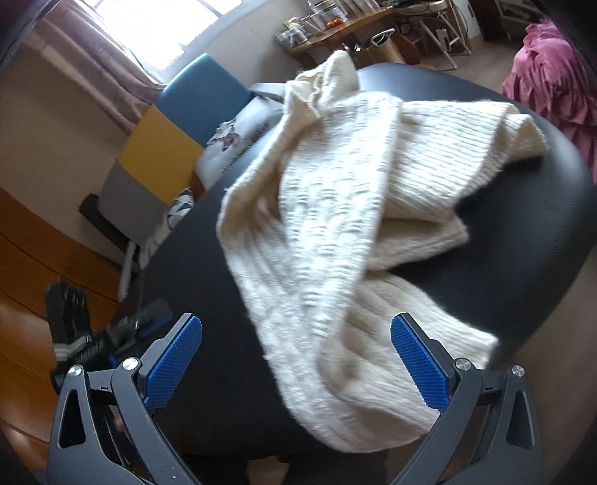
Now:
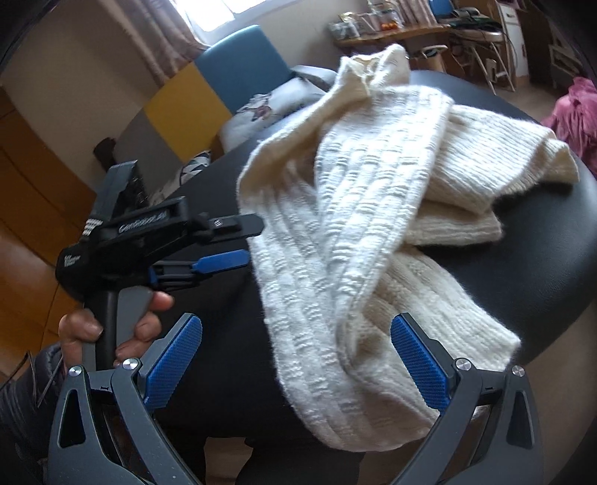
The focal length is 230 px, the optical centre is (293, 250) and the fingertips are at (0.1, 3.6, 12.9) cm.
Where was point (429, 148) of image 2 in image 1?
[380, 170]
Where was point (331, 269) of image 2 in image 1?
[306, 311]
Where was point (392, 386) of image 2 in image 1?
[376, 401]
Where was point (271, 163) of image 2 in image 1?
[243, 207]
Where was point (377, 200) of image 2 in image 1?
[335, 240]
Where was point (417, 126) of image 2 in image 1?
[369, 143]
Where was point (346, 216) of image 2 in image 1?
[310, 260]
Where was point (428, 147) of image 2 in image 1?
[379, 169]
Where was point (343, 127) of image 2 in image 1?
[299, 158]
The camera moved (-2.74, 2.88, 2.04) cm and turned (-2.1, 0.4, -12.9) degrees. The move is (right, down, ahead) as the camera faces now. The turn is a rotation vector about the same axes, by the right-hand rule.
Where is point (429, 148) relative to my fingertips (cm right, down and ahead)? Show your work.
Match in image 1: (380, 170)
Lens distortion: too large to triangulate
Depth ≈ 15.1 cm
Right of the camera ≈ 11.2 cm
Down from the camera ≈ -8.3 cm
From the fingertips = (right, down, depth) − fingertips = (11.2, -8.3, 15.1) − (0.1, 3.6, 12.9) = (11.1, -11.9, 2.2) cm
Is that point where the fingertips would close? no
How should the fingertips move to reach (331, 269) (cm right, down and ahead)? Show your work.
Match in image 1: (306, 311)
Lens distortion: small
Corrected for the turn = (306, 311) rotated by (2.1, -0.4, 12.9) degrees = (291, 303)
Parallax in x = 291 − 331 = -40 px
Pixels from centre = 291 − 293 = -2 px
Depth = (focal length × move right − pixels from centre × move ahead) ÷ parallax = (230 × (-2.74) − (-2) × 2.04) ÷ (-40) = (-630.2 − (-4.08)) ÷ (-40) = -626.12 ÷ (-40) = 15.7 cm
Right of the camera = (x − centre x) × depth ÷ focal length = (331 − 293) × 15.7 ÷ 230 = 2.6 cm
Down from the camera = (y − centre y) × depth ÷ focal length = (269 − 250) × 15.7 ÷ 230 = 1.3 cm
From the fingertips = (right, down, depth) − fingertips = (2.6, 1.3, 15.7) − (0.1, 3.6, 12.9) = (2.5, -2.3, 2.8) cm
Is that point where the fingertips would close? no
